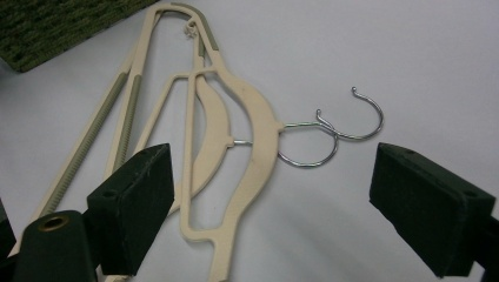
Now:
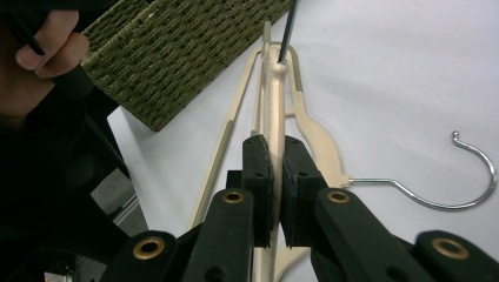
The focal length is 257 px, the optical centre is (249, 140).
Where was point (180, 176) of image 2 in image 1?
[51, 126]
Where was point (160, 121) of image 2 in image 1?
[28, 60]
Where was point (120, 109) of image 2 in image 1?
out of view
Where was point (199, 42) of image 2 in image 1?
out of view
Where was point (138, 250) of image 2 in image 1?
on the gripper
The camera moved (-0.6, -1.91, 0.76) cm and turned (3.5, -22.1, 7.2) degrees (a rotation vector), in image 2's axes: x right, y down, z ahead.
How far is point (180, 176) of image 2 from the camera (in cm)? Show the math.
Match in image 1: (51, 126)
Lens distortion: small
Corrected for the turn = (51, 126) rotated by (-3.5, 22.1, -7.2) degrees = (178, 158)
Disparity in y = 158 − 176 = -18 px
Pixels from centre = 158 − 140 = 18 px
Depth = (focal length × move down − pixels from centre × move ahead) / disparity = (257 × (-1.91) − 18 × 0.76) / (-18) = (-490.87 − 13.68) / (-18) = -504.55 / (-18) = 28.0 cm
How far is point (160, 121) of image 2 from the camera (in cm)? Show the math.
Match in image 1: (28, 60)
Lens distortion: small
Corrected for the turn = (28, 60) rotated by (-3.5, 22.1, -7.2) degrees = (159, 108)
Disparity in y = 108 − 121 = -13 px
Pixels from centre = 108 − 140 = -32 px
Depth = (focal length × move down − pixels from centre × move ahead) / disparity = (257 × (-1.91) − (-32) × 0.76) / (-13) = (-490.87 − (-24.32)) / (-13) = -466.55 / (-13) = 35.9 cm
